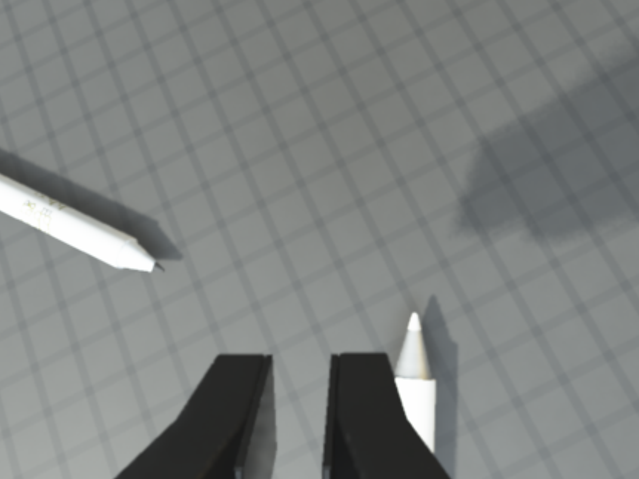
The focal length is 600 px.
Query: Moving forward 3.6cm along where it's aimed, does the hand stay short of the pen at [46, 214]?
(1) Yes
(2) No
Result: (1) Yes
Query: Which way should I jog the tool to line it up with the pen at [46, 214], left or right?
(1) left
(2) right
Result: (1) left
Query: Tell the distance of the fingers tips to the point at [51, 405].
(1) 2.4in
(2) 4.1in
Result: (2) 4.1in
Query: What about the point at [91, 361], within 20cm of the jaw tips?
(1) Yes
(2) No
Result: (1) Yes
